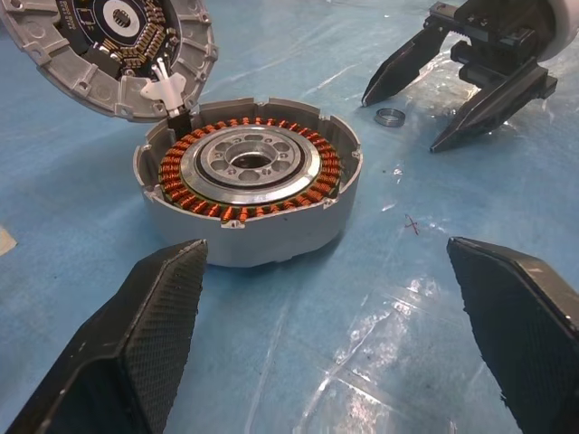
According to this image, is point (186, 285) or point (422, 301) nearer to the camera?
point (186, 285)

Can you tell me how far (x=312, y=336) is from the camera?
12.6 cm

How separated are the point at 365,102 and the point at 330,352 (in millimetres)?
193

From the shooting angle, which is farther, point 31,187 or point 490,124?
point 490,124

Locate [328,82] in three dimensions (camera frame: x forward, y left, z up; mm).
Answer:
(291, -32, 114)

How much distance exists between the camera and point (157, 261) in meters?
0.079

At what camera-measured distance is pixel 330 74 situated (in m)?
0.304

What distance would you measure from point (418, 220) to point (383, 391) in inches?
3.46

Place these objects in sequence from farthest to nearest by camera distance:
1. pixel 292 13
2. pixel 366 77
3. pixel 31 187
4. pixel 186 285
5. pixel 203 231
pixel 292 13, pixel 366 77, pixel 31 187, pixel 203 231, pixel 186 285

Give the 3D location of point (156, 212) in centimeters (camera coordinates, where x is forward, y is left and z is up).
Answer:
(12.7, 4.8, 0.3)

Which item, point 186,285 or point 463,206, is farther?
point 463,206

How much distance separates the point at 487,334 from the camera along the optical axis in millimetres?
82

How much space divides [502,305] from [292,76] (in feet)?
0.871

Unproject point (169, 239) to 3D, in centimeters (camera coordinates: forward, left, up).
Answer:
(13.4, 4.5, -0.7)

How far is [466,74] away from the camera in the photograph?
24.7cm

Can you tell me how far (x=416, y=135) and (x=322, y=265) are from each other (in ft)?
0.435

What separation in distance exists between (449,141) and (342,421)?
0.170 meters

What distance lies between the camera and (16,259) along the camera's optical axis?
14.9cm

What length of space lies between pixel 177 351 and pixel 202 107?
13.0 cm

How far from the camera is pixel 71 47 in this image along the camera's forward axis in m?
0.139

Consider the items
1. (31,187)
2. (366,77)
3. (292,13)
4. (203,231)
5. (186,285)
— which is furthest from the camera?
(292,13)

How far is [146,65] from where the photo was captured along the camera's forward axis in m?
0.162

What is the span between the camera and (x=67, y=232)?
0.523 ft
